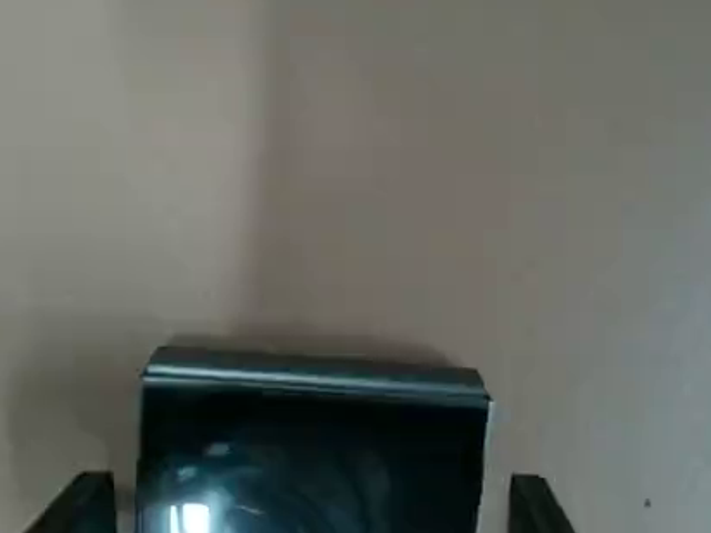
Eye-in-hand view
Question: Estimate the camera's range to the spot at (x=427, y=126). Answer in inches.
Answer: 6 inches

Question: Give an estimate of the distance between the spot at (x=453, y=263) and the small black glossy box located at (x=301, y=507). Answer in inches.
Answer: 2 inches

